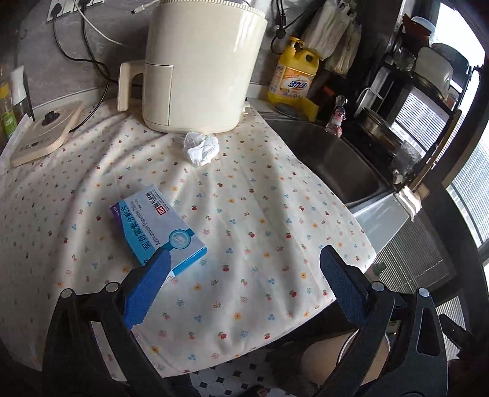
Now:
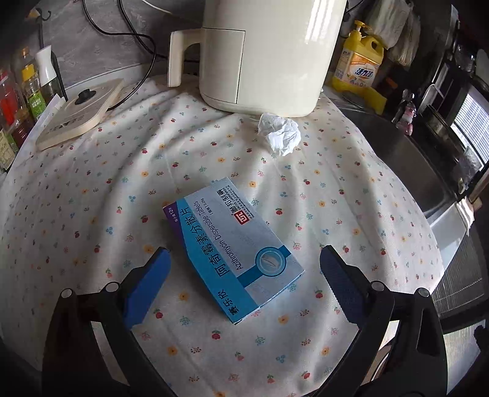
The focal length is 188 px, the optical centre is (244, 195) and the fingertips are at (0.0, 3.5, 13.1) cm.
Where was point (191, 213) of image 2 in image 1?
[128, 209]
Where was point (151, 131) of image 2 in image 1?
[103, 151]
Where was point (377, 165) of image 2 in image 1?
[291, 166]
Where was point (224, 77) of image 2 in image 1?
[159, 104]
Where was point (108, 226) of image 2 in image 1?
[72, 224]
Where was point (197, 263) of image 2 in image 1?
[131, 242]
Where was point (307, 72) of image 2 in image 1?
[228, 95]
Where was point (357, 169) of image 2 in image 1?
[268, 171]
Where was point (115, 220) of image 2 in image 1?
[77, 220]
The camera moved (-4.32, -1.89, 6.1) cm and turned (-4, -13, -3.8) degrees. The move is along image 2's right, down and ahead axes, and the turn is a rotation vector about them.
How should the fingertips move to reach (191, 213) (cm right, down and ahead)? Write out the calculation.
Match in image 1: (128, 209)
Lens distortion: large, but it has little effect on this depth
Without the rotation = (128, 209) rotated by (4, 13, 3.8) degrees = (180, 189)
Shift in y = 189 - 213 = -24 px
Pixels from centre = 189 - 195 = -6 px
Depth = (focal length * move down - pixels from centre * move ahead) / shift = (188 * (-1.89) - (-6) * 6.1) / (-24) = (-355.32 - (-36.6)) / (-24) = -318.72 / (-24) = 13.3 cm
Right of the camera = (x - centre x) * depth / focal length = (191 - 244) * 13.3 / 188 = -3.7 cm
Down from the camera = (y - centre y) * depth / focal length = (213 - 195) * 13.3 / 188 = 1.3 cm
Offset = (right, down, depth) - fingertips = (-3.7, 1.3, 13.3) - (0.0, 3.5, 13.1) = (-3.7, -2.2, 0.2) cm
Between the fingers? no
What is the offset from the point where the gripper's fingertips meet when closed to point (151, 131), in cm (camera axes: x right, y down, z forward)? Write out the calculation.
Match in image 1: (103, 151)
Lens distortion: too large to triangulate
Depth by eye ~ 22.1 cm
Right of the camera ~ -12.4 cm
Down from the camera ~ -8.6 cm
Offset = (right, down, depth) - fingertips = (-12.4, -8.6, 22.1) - (0.0, 3.5, 13.1) = (-12.4, -12.1, 9.0) cm
Between the fingers? no
